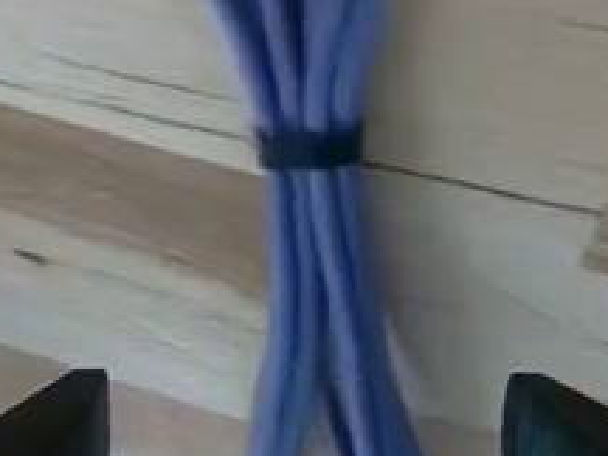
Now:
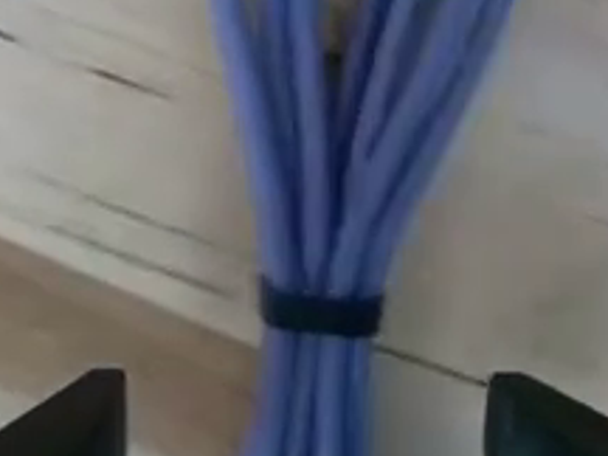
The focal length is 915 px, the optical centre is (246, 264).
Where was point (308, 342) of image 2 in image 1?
[298, 181]
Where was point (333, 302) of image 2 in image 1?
[314, 141]
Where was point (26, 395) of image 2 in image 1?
[102, 243]
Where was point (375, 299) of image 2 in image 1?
[352, 132]
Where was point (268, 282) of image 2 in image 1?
[259, 131]
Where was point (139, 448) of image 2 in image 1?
[199, 275]
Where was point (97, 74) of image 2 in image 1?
out of view
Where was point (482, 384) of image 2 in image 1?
[480, 187]
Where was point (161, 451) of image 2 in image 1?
[217, 276]
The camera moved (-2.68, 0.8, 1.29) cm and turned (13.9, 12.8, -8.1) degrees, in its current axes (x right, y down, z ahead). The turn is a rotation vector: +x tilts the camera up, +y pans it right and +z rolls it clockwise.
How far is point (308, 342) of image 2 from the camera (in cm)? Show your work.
Same point in image 1: (298, 181)
Lens distortion: small
Without the rotation = (298, 181) rotated by (-13.9, -12.8, 8.1) degrees = (87, 398)
Parallax in x = 87 - 308 = -221 px
Pixels from centre = 87 - 246 = -159 px
Depth = (focal length * move right - pixels from centre * move ahead) / parallax = (915 * (-2.68) - (-159) * 1.29) / (-221) = (-2452.2 - (-205.11)) / (-221) = -2247.09 / (-221) = 10.2 cm
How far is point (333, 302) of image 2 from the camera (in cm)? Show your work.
Same point in image 1: (314, 141)
Lens distortion: small
Without the rotation = (314, 141) rotated by (-13.9, -12.8, 8.1) degrees = (109, 360)
Parallax in x = 109 - 333 = -224 px
Pixels from centre = 109 - 246 = -137 px
Depth = (focal length * move right - pixels from centre * move ahead) / parallax = (915 * (-2.68) - (-137) * 1.29) / (-224) = (-2452.2 - (-176.73)) / (-224) = -2275.47 / (-224) = 10.2 cm
